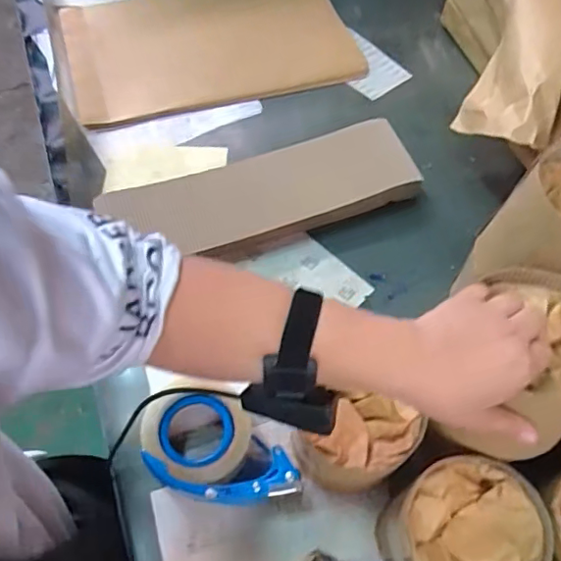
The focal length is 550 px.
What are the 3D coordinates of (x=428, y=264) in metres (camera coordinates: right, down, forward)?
(0.190, -0.020, 0.704)

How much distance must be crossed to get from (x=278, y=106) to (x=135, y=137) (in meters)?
0.210

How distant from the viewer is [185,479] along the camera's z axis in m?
0.506

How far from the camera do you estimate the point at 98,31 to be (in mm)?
873

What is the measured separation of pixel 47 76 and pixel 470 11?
61.2 centimetres

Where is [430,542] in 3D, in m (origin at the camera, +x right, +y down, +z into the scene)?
(0.128, 0.226, 0.457)

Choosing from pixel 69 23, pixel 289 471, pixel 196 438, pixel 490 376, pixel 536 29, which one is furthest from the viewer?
pixel 69 23

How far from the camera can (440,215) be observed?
0.732m

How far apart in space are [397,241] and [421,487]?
1.115 feet

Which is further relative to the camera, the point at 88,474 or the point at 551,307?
the point at 88,474

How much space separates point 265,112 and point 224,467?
515mm

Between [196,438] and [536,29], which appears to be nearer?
[196,438]

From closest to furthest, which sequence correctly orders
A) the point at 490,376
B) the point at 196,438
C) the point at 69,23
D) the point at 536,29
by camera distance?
the point at 490,376, the point at 196,438, the point at 536,29, the point at 69,23

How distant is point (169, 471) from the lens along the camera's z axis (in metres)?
0.505

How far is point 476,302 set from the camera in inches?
15.74

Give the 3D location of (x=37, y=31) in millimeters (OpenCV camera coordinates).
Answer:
(-373, -380, 861)

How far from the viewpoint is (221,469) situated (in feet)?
1.698

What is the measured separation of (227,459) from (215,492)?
36 mm

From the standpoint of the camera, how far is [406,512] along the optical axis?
447mm

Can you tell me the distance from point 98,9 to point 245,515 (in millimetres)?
800

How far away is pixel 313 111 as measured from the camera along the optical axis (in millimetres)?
818

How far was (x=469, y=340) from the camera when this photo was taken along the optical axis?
365 millimetres

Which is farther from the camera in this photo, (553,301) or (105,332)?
(553,301)
